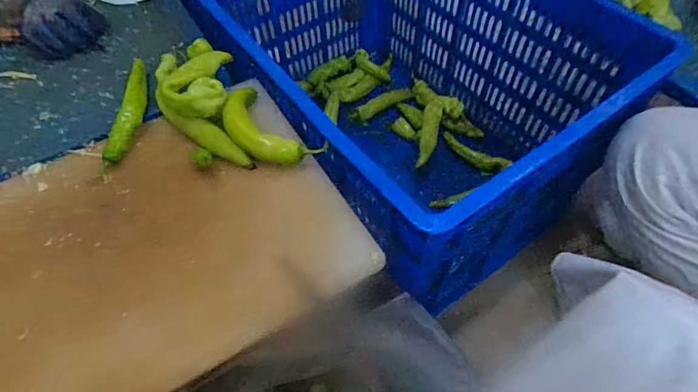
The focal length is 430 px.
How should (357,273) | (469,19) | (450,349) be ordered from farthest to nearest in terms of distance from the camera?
(469,19) > (450,349) > (357,273)

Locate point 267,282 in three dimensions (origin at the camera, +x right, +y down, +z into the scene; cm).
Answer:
(-9.8, 10.4, 51.9)

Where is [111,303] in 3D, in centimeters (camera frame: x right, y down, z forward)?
(-26.5, 12.1, 48.3)

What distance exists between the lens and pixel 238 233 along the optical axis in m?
0.54

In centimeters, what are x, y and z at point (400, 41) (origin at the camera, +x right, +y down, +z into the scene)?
(12.6, -37.6, 105.0)

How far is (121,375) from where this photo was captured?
1.536ft

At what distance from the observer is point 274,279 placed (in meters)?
0.52

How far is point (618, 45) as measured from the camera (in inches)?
24.96

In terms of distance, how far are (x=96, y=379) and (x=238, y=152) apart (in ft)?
0.97

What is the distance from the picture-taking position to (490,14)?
2.626 feet

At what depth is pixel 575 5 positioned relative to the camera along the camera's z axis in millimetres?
667

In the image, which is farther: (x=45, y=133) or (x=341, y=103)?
(x=341, y=103)

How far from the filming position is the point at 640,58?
24.27 inches

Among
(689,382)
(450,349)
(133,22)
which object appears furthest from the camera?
(133,22)

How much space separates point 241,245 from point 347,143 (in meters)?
0.18

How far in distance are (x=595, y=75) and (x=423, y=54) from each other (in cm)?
41.1

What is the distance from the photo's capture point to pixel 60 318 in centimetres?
46.1

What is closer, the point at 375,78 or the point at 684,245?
the point at 684,245

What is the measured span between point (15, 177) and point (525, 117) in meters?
0.85

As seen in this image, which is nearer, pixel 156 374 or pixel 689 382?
pixel 689 382

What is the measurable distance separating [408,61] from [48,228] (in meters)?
0.83

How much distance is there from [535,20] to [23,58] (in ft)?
2.72

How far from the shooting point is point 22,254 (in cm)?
49.1
